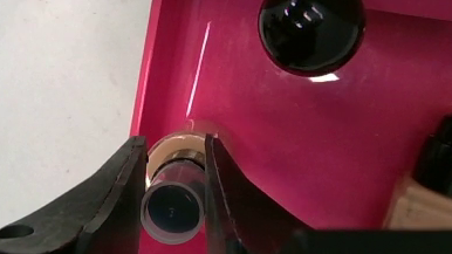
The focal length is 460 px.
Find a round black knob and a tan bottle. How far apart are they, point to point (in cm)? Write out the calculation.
Round black knob: at (310, 21), depth ~ 12.4 cm
Tan bottle: at (436, 199), depth ~ 17.2 cm
Difference across the image ~ 8.4 cm
Depth difference = 17.2 - 12.4 = 4.8 cm
Distance = sqrt(difference across the image**2 + depth difference**2) = sqrt(8.4**2 + 4.8**2) = 9.7 cm
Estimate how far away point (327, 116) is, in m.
0.212
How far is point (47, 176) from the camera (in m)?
0.361
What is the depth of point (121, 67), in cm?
34.0
